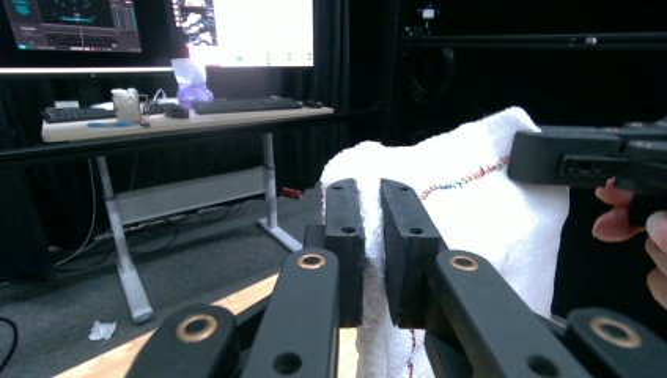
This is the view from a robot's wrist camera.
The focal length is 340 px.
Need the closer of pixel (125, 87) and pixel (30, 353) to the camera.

Pixel (30, 353), it seems.

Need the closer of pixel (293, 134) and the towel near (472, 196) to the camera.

The towel near (472, 196), it seems.

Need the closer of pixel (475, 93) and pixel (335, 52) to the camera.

Pixel (475, 93), it seems.

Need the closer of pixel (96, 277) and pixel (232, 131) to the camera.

Pixel (232, 131), it seems.

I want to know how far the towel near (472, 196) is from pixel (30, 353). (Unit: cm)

That's roughly 158 cm.

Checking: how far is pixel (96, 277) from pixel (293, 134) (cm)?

It's about 138 cm.

